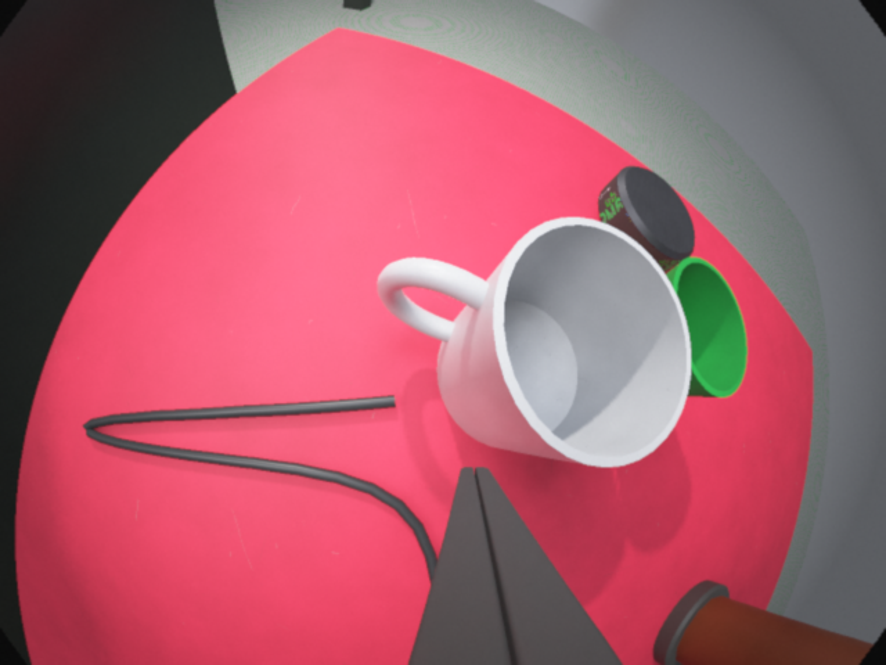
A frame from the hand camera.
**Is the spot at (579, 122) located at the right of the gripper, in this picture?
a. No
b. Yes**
b

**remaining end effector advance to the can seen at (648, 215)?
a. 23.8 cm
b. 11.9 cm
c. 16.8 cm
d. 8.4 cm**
b

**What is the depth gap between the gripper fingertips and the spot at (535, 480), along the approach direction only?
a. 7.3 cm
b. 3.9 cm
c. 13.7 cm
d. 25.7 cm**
a

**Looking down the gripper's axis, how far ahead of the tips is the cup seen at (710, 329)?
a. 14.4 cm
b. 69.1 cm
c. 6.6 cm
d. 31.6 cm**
c

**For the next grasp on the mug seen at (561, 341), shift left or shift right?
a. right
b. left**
a

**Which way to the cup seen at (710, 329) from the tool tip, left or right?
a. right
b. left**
a

